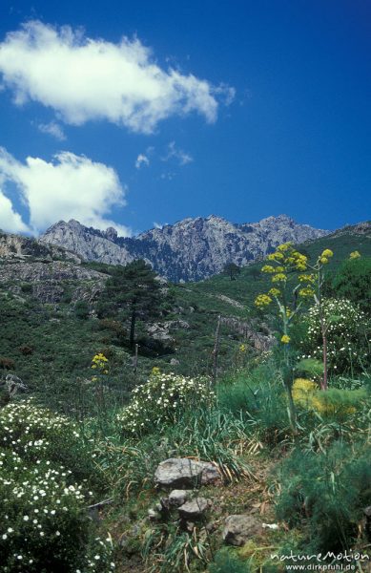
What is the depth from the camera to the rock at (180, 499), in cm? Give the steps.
Opposite edges: (168, 496), (191, 496)
Physical size parallel to the image plane ≈ 22.1 cm
Size in the image = 191 - 168 = 23 px
Focal length ≈ 500 px
Depth = focal length · physical size / size in the image = 500 · 22.1 / 23 = 480.4 cm
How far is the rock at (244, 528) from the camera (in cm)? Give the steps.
Opposite edges: (223, 530), (262, 530)
Physical size parallel to the image plane ≈ 33.6 cm
Size in the image = 262 - 223 = 39 px
Depth = focal length · physical size / size in the image = 500 · 33.6 / 39 = 430.8 cm
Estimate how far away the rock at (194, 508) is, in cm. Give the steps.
Opposite edges: (179, 515), (210, 501)
Physical size parallel to the image plane ≈ 31.2 cm
Size in the image = √((210 - 179)² + (515 - 501)²) = 34 px
Depth = focal length · physical size / size in the image = 500 · 31.2 / 34 = 458.8 cm
